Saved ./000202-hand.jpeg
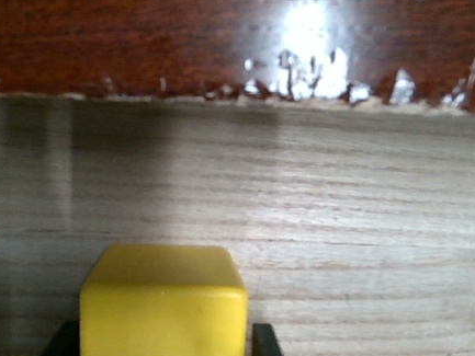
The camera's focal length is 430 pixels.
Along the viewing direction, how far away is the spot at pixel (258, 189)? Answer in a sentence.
The distance from the camera to the spot at pixel (258, 189) is 17.3 centimetres.
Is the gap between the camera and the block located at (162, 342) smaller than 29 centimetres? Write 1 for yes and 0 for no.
1
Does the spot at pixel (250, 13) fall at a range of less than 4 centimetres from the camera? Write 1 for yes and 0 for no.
0
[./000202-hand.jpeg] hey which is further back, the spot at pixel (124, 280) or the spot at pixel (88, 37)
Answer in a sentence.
Measured from the camera, the farther of the spot at pixel (124, 280) and the spot at pixel (88, 37) is the spot at pixel (124, 280).
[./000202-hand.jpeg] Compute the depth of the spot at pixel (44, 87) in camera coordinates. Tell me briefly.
The spot at pixel (44, 87) sits 7.6 centimetres from the camera.
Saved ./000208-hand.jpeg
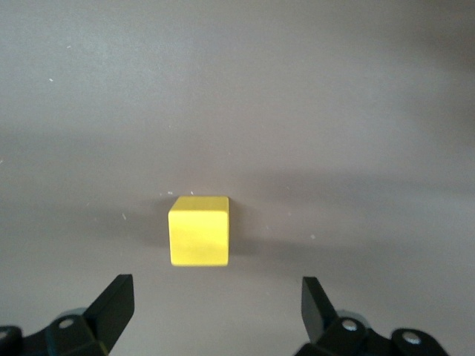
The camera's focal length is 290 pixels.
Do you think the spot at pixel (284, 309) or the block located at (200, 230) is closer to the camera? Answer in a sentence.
In the depth comparison of the spot at pixel (284, 309) and the block located at (200, 230), the closer one is the block located at (200, 230).
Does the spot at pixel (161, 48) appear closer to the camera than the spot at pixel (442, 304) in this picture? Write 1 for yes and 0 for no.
1
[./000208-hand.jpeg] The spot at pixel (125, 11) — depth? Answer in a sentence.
Seen from the camera, the spot at pixel (125, 11) lies at a depth of 25.0 centimetres.
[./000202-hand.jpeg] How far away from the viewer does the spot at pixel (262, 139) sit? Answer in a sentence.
Seen from the camera, the spot at pixel (262, 139) lies at a depth of 17.1 centimetres.
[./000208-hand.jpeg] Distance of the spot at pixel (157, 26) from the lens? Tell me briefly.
The depth of the spot at pixel (157, 26) is 25.3 centimetres.
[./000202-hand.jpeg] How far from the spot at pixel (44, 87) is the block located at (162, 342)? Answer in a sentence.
From the block located at (162, 342) to the spot at pixel (44, 87) it is 8.1 centimetres.
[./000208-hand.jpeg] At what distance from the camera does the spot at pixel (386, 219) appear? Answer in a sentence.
The distance from the camera to the spot at pixel (386, 219) is 29.1 centimetres.
